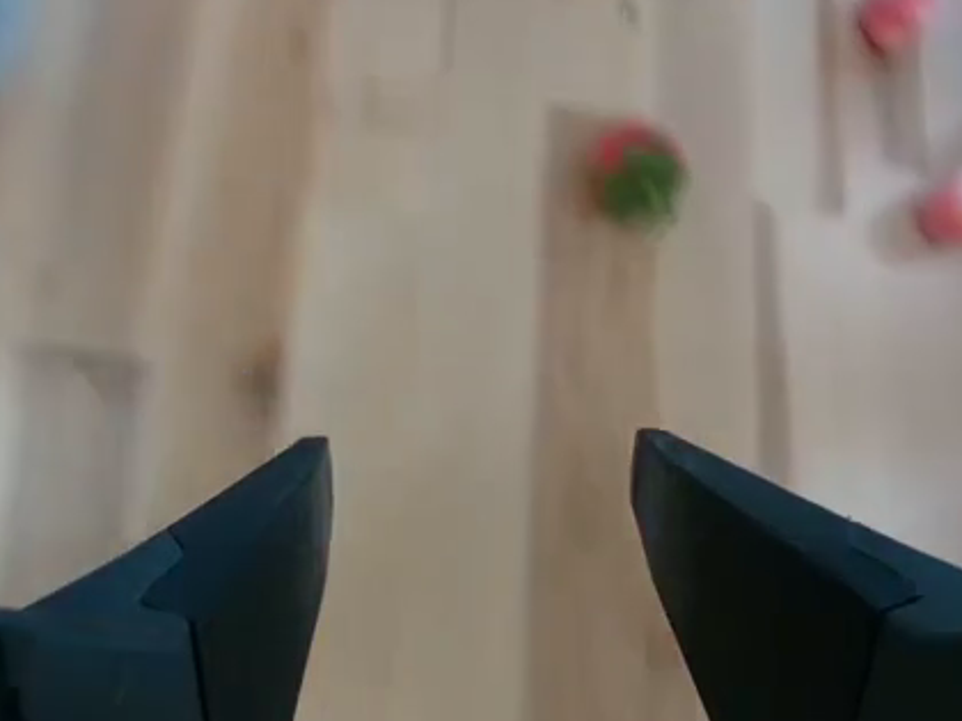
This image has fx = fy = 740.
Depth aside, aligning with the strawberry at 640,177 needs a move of 7.0 cm right and 1.9 cm up.
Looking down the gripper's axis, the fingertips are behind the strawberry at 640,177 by 16.8 cm.
